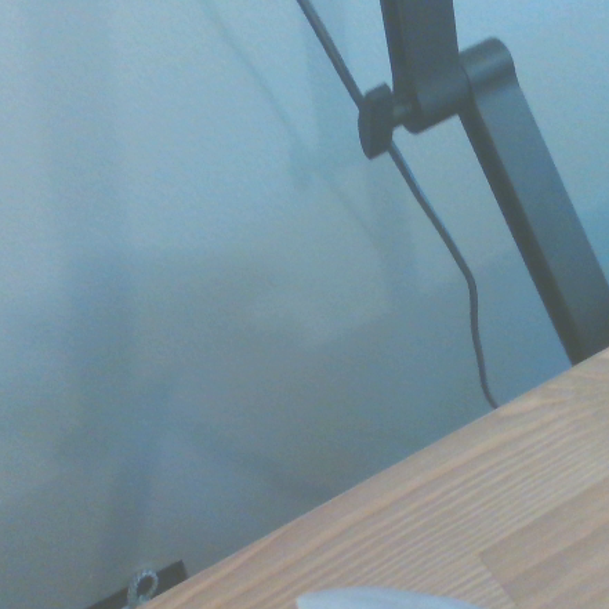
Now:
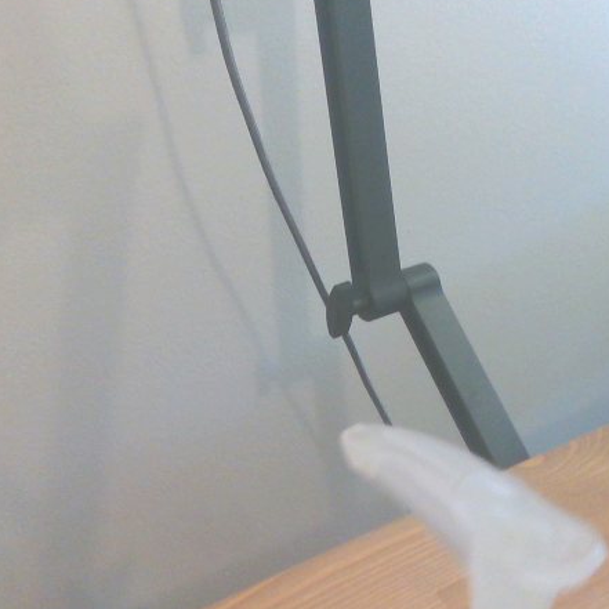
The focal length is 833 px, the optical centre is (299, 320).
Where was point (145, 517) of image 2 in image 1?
[177, 333]
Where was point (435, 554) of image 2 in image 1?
[482, 497]
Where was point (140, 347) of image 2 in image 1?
[147, 157]
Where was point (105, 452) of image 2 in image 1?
[124, 273]
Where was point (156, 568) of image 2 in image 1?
[195, 380]
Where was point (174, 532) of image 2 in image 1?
[211, 345]
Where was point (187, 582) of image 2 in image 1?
[229, 390]
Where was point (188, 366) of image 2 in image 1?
[208, 175]
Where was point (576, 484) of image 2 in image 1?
out of view
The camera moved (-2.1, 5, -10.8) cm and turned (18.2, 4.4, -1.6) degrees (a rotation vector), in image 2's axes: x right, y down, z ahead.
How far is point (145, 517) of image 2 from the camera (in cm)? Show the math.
Match in image 1: (177, 333)
Lens distortion: small
Corrected for the turn = (177, 333) rotated by (-18.2, -4.4, 1.6) degrees = (97, 606)
Parallax in y = 606 − 517 = 89 px
Pixels from centre = 606 − 320 = 286 px
Depth = (focal length × move down − pixels from centre × move ahead) / parallax = (833 × 5 − 286 × (-10.8)) / 89 = (4165 − (-3088.8)) / 89 = 7253.8 / 89 = 81.5 cm
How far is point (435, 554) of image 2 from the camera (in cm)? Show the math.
Match in image 1: (482, 497)
Lens distortion: small
Corrected for the turn = (482, 497) rotated by (-18.2, -4.4, 1.6) degrees = (425, 805)
Parallax in y = 805 − 554 = 251 px
Pixels from centre = 805 − 320 = 485 px
Depth = (focal length × move down − pixels from centre × move ahead) / parallax = (833 × 5 − 485 × (-10.8)) / 251 = (4165 − (-5238)) / 251 = 9403 / 251 = 37.5 cm
